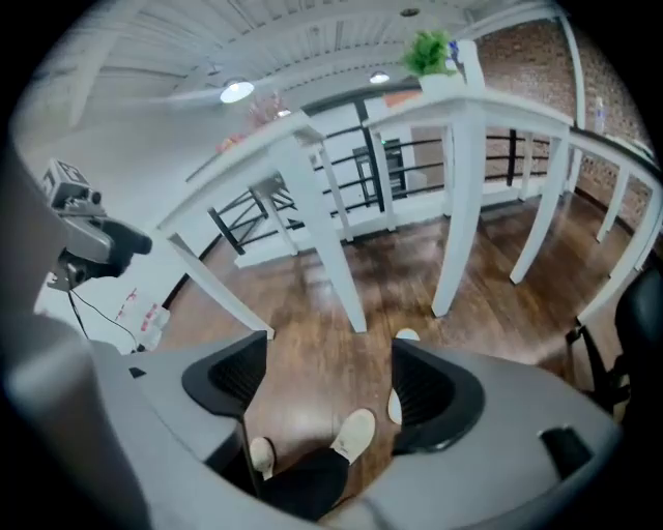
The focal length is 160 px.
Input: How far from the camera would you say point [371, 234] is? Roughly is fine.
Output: About 124cm
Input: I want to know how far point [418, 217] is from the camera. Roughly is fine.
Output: About 117cm
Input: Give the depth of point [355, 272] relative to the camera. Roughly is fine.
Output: About 100cm
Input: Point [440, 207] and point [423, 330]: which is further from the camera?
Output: Point [440, 207]
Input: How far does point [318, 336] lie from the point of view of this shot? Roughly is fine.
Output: About 75cm
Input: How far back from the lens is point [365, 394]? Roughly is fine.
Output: About 50cm
